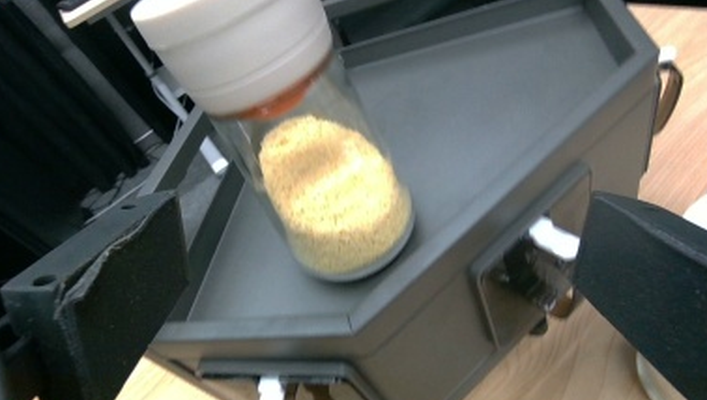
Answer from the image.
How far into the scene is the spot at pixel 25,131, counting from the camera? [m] The spot at pixel 25,131 sits about 1.582 m away.
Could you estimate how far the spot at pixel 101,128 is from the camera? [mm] Somewhere near 1714 mm.
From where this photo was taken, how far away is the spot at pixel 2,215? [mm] Estimated at 1129 mm.
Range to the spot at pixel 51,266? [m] Maybe 0.062 m.
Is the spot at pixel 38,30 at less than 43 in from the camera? no
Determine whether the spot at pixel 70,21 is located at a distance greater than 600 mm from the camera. yes
